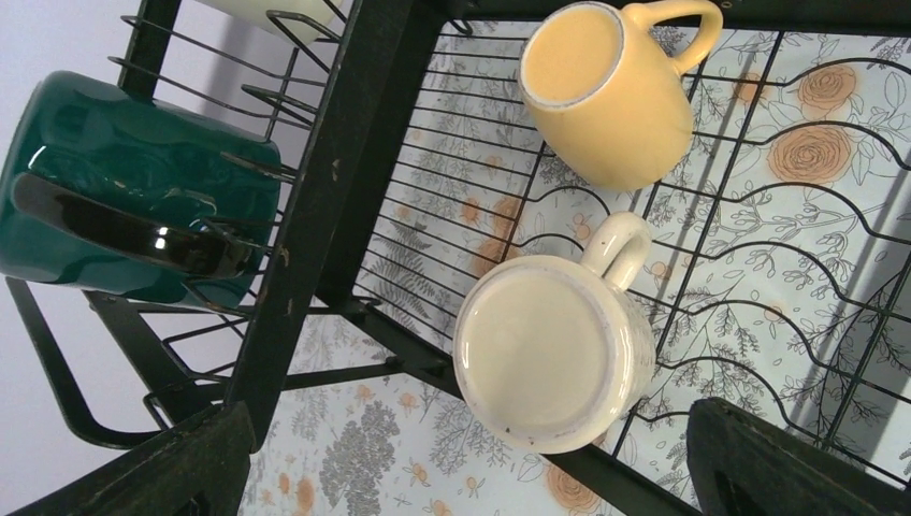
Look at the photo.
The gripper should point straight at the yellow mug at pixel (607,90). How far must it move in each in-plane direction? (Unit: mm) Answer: 66 to the right, 50 up
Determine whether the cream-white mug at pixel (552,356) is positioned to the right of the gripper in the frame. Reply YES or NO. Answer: YES.
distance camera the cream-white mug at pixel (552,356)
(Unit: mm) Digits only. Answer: 234
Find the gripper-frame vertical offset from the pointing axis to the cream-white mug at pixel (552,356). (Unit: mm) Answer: 73 down
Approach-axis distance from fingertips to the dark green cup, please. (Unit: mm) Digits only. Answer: 90
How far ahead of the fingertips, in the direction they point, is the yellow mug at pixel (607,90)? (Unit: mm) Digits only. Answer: 159
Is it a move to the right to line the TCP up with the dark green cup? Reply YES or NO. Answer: NO.
